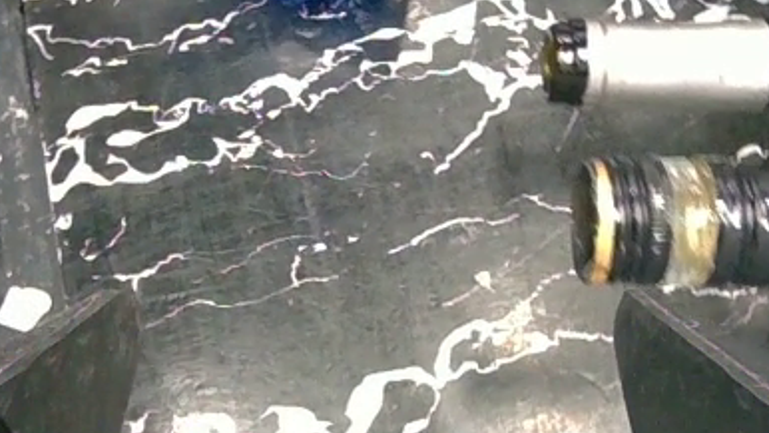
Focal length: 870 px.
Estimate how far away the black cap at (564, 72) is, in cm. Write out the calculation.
Physical size ≈ 2.5 cm
Opposite edges: (564, 22), (564, 102)
Size in the image = 102 - 22 = 80 px
Distance from the camera = focal length × physical size / size in the image = 870 × 2.5 / 80 = 27.2 cm
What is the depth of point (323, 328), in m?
0.34
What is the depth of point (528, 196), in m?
0.35
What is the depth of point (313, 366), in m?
0.33
